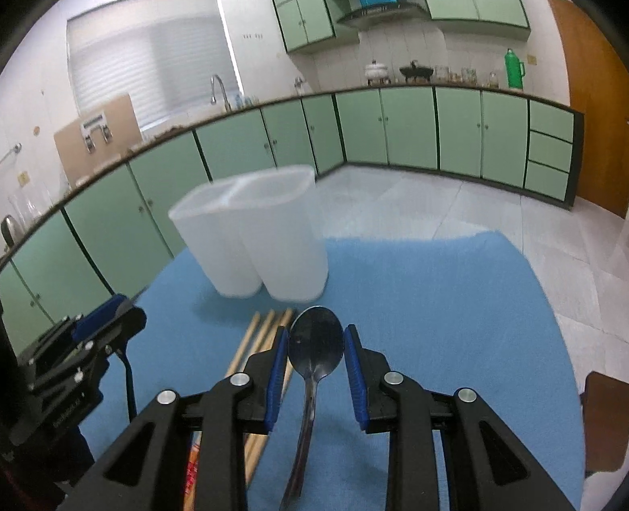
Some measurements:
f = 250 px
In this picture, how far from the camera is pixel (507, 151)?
50.1 in
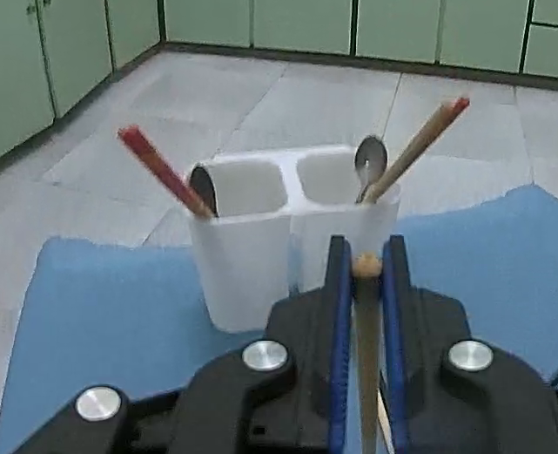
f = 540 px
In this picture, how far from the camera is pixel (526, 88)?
81.1 in
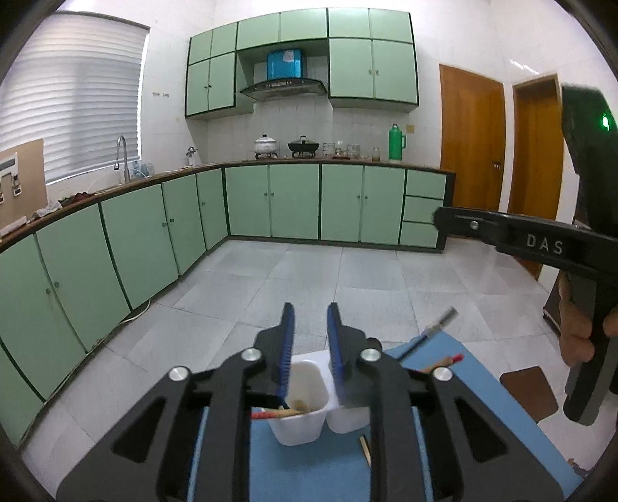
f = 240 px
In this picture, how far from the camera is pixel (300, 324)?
48.6 in
